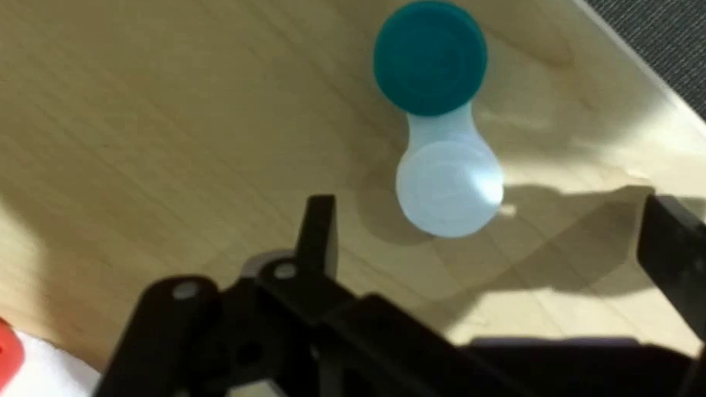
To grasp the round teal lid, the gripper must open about 2.9 cm.
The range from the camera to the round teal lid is 14.3 cm.
